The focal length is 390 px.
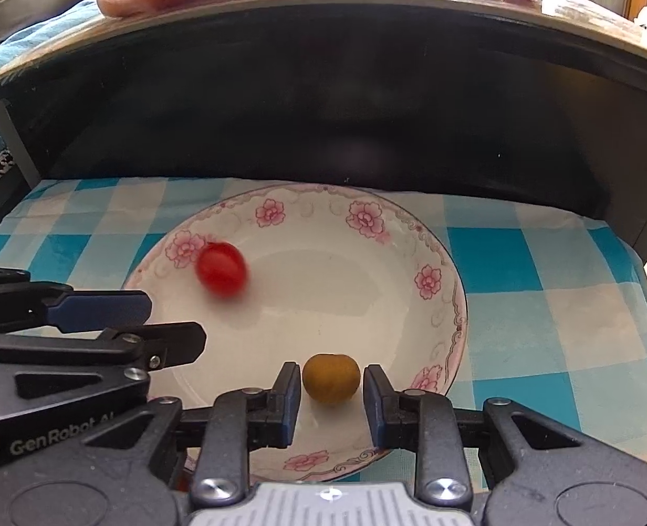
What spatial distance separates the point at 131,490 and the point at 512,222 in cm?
26.7

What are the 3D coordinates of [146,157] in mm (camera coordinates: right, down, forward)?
(-152, -92, 305)

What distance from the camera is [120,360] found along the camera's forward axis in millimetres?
104

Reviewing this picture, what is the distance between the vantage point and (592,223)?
0.24 meters

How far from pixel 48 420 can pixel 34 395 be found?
1.1cm

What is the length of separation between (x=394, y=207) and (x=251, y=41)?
13.6 cm

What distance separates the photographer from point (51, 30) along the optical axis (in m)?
0.38

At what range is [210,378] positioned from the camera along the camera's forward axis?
0.19 metres

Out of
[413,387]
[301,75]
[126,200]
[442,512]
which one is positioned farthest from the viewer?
[126,200]

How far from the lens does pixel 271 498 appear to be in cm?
5.4

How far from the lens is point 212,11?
0.19 meters

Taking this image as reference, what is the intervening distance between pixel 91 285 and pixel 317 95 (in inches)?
8.05

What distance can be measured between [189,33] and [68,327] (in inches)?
7.25

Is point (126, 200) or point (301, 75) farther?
point (126, 200)

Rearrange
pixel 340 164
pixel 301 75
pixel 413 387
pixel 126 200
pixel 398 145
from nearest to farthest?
1. pixel 413 387
2. pixel 301 75
3. pixel 398 145
4. pixel 340 164
5. pixel 126 200

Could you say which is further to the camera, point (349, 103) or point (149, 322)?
point (349, 103)

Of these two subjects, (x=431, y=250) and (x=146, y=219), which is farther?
(x=146, y=219)

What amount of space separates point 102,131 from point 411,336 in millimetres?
298

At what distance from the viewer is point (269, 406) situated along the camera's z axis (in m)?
0.10

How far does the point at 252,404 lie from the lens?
9.7 centimetres

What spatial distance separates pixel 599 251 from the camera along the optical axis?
221 mm

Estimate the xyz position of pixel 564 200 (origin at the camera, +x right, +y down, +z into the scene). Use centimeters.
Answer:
(17.8, -4.8, 24.9)

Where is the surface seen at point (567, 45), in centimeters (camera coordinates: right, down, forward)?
(13.3, -12.2, 16.1)
